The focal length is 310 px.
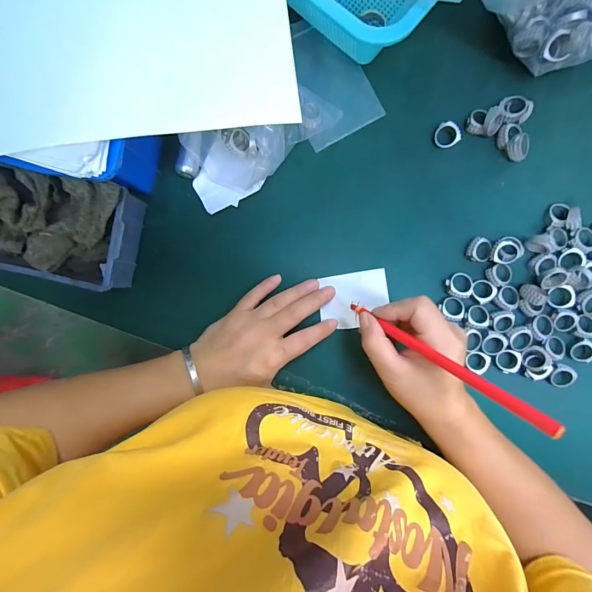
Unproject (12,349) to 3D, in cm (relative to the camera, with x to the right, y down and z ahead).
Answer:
(-104.2, 19.9, 115.6)

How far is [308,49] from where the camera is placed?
31.4 centimetres

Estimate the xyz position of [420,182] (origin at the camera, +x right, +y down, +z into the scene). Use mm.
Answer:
(125, -114, 317)

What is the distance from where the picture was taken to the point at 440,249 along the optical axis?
1.042 feet

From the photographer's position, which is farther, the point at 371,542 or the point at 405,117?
the point at 405,117

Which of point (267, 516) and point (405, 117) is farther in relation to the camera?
point (405, 117)

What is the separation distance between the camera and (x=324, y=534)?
0.15 meters

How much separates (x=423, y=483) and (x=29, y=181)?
0.38 m

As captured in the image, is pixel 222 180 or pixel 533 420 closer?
pixel 533 420

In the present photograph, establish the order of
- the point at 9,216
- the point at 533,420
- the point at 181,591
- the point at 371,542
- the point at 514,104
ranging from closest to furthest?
the point at 181,591 < the point at 371,542 < the point at 533,420 < the point at 9,216 < the point at 514,104

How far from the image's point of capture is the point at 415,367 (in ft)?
0.80

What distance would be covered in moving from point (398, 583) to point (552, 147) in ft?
1.30

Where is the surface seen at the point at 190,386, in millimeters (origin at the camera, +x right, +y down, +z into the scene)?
(-94, 80, 280)

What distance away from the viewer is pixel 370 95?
31.9 centimetres

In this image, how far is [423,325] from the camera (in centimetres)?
23.5

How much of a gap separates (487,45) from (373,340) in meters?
0.32

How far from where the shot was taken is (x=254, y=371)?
0.29 metres

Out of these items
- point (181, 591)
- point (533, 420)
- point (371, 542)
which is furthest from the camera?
point (533, 420)

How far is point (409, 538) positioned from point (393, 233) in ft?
0.82

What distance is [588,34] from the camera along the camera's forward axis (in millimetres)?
267

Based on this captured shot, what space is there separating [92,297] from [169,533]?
0.832ft

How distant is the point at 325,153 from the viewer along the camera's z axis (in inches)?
12.63

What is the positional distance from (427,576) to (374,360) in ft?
0.43
